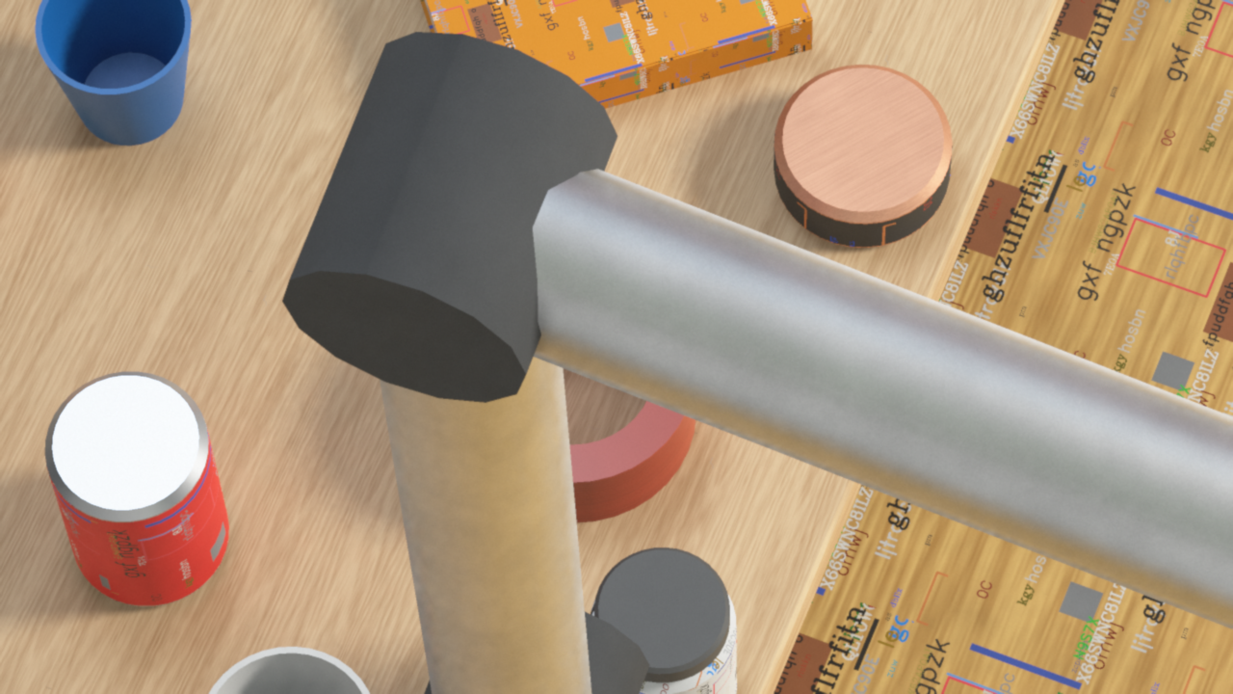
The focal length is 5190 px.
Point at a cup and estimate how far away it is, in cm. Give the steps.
Position in the image: (118, 63)
Edges: (51, 72), (185, 72)
Size in the image = 185 - 51 = 134 px
Actual size ≈ 6.4 cm
Depth = focal length * actual size / size in the image = 5190 * 6.4 / 134 = 247.9 cm
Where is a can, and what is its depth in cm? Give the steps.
Position in the image: (138, 488)
Edges: (60, 512), (215, 465)
Size in the image = sqrt((215 - 60)^2 + (512 - 465)^2) = 162 px
Actual size ≈ 7.3 cm
Depth = focal length * actual size / size in the image = 5190 * 7.3 / 162 = 233.9 cm
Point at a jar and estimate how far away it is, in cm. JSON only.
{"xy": [673, 620], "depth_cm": 230.1}
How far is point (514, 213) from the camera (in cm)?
171.7
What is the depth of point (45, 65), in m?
2.541
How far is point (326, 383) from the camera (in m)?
2.466
